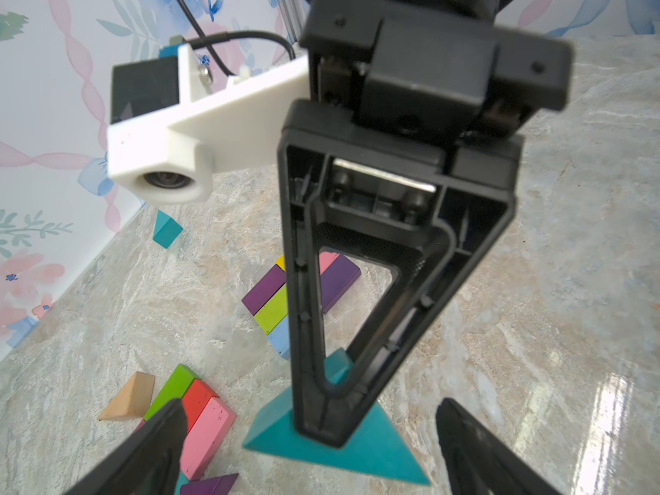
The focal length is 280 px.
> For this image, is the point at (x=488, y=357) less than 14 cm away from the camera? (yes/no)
No
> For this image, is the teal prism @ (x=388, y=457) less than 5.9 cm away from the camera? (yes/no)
No
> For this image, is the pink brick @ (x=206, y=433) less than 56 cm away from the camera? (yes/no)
Yes
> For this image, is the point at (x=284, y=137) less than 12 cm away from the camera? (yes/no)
Yes
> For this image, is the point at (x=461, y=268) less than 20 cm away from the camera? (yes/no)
Yes
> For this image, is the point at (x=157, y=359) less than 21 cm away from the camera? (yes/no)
No
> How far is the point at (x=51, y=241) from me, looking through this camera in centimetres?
43.4
